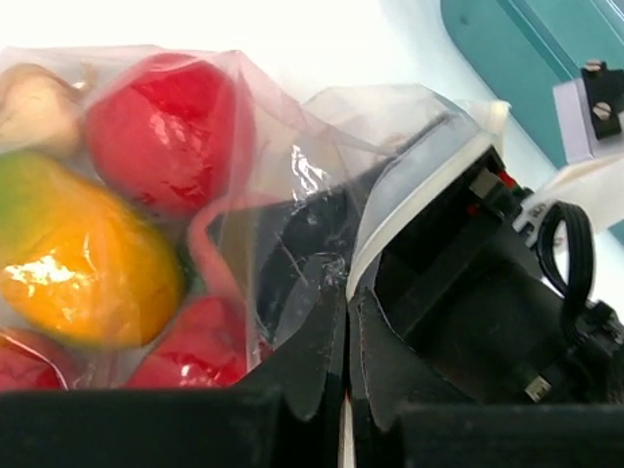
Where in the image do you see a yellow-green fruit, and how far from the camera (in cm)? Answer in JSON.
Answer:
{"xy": [68, 245], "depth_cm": 22.2}

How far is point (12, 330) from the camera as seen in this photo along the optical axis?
222mm

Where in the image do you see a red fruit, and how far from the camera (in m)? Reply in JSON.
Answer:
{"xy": [162, 130], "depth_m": 0.241}

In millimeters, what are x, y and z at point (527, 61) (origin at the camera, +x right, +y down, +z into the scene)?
(146, -117, 348)

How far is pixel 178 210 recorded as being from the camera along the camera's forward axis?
0.249m

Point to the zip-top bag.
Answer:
[270, 177]

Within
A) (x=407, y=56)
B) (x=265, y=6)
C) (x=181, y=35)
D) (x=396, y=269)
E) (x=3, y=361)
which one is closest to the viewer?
(x=396, y=269)

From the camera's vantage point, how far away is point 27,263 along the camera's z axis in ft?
0.712

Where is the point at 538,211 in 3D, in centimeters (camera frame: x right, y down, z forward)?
(8.2, -0.8, 18.7)

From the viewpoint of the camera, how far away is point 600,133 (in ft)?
0.595

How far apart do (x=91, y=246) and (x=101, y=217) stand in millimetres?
14

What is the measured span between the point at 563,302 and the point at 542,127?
0.845 ft

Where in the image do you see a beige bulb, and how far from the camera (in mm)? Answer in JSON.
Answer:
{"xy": [34, 110], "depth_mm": 256}

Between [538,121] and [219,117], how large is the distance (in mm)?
255

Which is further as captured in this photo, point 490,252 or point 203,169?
point 203,169

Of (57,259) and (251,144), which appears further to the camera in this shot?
(251,144)

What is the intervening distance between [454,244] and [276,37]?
0.740 feet

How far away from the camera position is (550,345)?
165 millimetres

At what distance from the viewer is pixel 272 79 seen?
0.338 meters

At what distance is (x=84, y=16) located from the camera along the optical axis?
11.94 inches

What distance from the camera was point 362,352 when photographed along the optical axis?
0.096 metres
